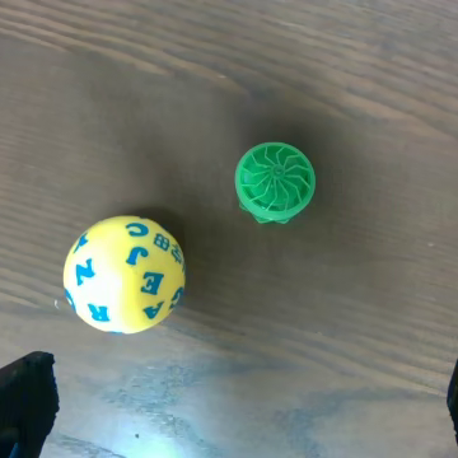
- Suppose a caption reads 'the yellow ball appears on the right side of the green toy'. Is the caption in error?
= yes
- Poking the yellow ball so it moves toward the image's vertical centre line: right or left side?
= left
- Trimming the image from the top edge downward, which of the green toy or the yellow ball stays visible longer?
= the yellow ball
